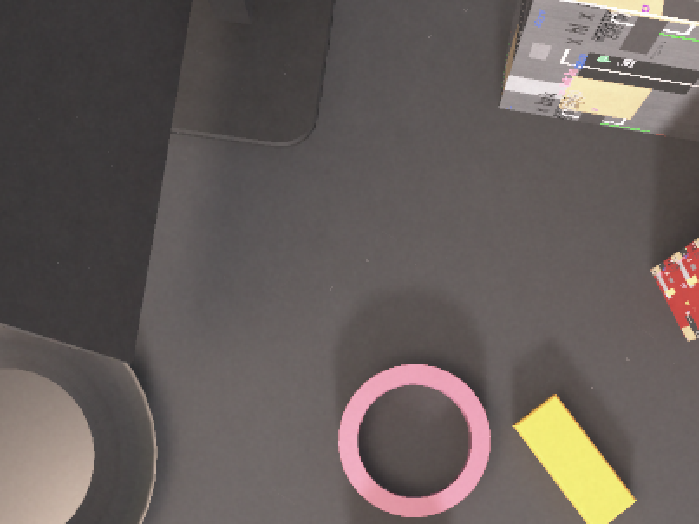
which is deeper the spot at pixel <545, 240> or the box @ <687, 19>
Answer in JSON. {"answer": "spot at pixel <545, 240>"}
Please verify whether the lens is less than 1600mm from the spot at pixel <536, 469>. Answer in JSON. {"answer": true}
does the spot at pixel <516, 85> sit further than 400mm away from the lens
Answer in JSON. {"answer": true}
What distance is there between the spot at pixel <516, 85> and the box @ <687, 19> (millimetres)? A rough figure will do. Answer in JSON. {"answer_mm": 169}
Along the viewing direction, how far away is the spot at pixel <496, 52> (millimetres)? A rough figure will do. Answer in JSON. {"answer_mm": 820}
